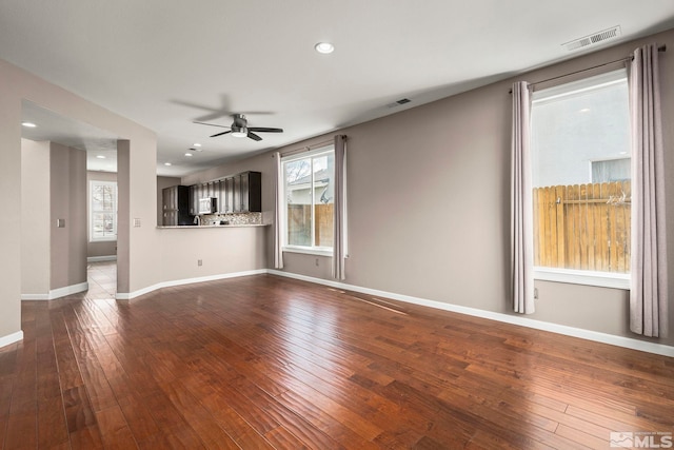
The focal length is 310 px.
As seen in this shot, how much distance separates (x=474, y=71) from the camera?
133 inches

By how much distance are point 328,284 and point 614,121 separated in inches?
177

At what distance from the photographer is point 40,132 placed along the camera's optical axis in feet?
14.2

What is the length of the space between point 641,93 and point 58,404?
511 cm

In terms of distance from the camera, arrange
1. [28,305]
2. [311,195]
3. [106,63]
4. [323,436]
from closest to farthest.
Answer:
[323,436], [106,63], [28,305], [311,195]

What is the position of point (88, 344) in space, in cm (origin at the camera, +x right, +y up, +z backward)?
(-241, -116, -301)

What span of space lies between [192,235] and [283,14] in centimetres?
475

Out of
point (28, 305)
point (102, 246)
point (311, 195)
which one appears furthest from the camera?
point (102, 246)

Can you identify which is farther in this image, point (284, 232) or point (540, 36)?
point (284, 232)

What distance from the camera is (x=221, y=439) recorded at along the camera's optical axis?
1.67 meters

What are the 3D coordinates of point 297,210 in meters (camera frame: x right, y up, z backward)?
(-0.85, 0.32, -6.67)

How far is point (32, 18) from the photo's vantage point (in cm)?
241

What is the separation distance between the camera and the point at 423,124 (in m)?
4.36

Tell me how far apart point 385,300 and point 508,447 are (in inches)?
119

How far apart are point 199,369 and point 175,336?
0.91 m

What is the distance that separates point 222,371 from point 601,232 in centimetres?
380

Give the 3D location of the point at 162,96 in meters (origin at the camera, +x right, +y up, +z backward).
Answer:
(-2.23, 1.64, -3.95)

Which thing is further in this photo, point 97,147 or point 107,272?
point 107,272

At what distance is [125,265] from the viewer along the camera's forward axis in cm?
487

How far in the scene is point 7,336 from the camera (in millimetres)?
2986

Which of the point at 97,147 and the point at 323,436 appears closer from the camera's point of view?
the point at 323,436

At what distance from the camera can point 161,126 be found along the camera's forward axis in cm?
517

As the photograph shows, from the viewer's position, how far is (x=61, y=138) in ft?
15.3
